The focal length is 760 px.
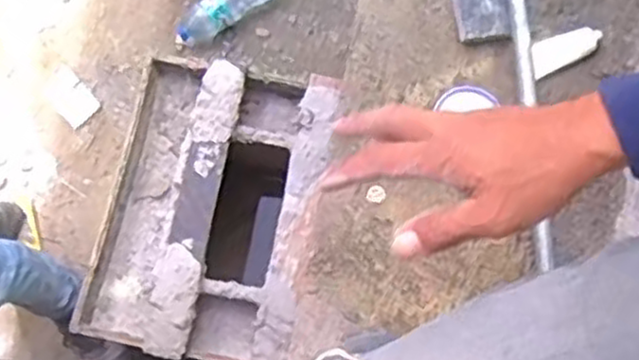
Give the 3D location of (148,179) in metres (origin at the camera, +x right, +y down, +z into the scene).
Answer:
(-0.313, -0.001, 1.385)

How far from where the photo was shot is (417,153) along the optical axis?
0.479 m

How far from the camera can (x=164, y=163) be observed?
4.568 ft

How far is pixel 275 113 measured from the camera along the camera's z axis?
4.576 ft

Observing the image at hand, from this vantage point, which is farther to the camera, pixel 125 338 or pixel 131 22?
pixel 131 22

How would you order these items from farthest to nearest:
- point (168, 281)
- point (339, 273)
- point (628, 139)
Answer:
1. point (168, 281)
2. point (339, 273)
3. point (628, 139)

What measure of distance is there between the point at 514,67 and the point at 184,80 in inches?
25.92

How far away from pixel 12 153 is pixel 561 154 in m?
1.552

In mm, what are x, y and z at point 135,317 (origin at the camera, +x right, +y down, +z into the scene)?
(-327, 245, 1344)

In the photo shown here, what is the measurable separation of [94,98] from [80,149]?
0.397 feet

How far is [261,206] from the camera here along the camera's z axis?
1716 mm

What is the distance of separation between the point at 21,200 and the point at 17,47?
37.5 centimetres

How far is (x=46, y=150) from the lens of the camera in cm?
172.8

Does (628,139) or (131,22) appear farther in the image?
(131,22)

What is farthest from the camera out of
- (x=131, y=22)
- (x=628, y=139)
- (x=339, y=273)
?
(x=131, y=22)

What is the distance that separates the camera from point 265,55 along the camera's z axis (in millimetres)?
1764

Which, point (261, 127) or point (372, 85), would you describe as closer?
point (372, 85)

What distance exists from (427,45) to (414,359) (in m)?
0.652

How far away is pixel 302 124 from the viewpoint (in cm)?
133.8

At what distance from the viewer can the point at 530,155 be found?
450 millimetres

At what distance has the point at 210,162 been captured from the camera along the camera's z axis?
131.2cm

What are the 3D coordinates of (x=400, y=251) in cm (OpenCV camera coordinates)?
(5.3, 4.7, 49.2)

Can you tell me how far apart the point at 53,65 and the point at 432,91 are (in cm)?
112.5
